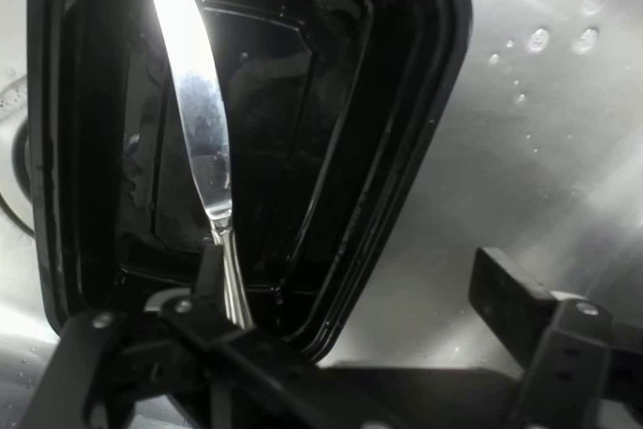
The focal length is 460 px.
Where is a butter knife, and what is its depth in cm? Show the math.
Position in the image: (205, 124)
Edge pixels: (188, 157), (229, 147)
Span in the image = √((229 − 188)² + (157 − 147)²) = 42 px
Actual span ≈ 1.9 cm
Depth = focal length × actual span ÷ span in the image = 460 × 1.9 ÷ 42 = 20.8 cm
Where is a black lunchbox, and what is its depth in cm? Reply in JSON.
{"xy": [395, 134], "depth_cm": 18.8}
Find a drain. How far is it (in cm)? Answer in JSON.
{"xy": [6, 154], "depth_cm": 22.9}
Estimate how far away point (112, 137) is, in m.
0.218
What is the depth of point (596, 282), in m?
0.263
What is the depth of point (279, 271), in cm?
27.9
